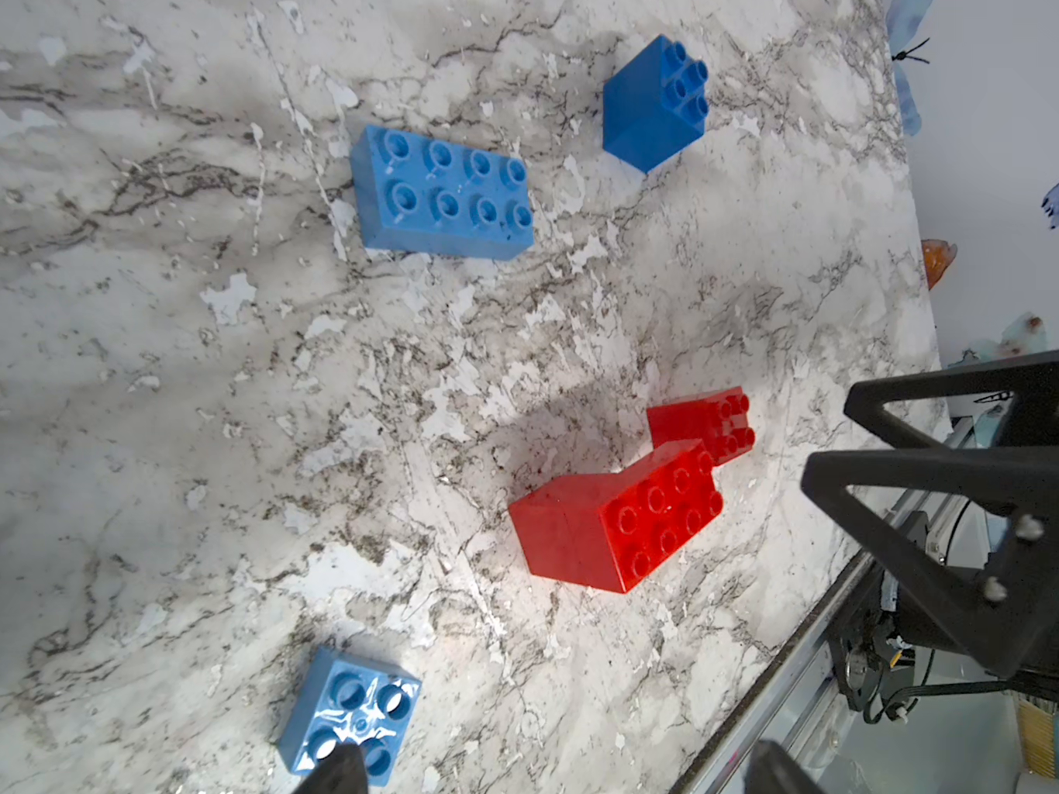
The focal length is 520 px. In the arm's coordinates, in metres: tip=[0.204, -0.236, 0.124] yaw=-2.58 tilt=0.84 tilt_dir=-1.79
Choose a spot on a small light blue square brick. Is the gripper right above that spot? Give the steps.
Small light blue square brick: pixel (353, 714)
Where the gripper would land: (360, 652)
Gap right in the picture ≈ -0.003 m
Gap up in the picture ≈ -0.018 m
Picture right, in the arm's axes = (cos(yaw), sin(yaw)) = (cos(-2.58), sin(-2.58)) = (-0.846, -0.533)
Picture up, in the arm's axes = (-sin(yaw), cos(yaw)) = (0.533, -0.846)
Move = gap right * picture right + gap up * picture up = -0.003 * (-0.846, -0.533) + (-0.018) * (0.533, -0.846) = (-0.007, 0.017) m
Goal = tip + move = (0.204, -0.236) + (-0.007, 0.017) = (0.197, -0.219) m
Length of the move = sqrt((-0.007)^2 + 0.017^2) = 0.018 m
Lined up (within 0.02 m)? 0.018 < 0.02, so yes
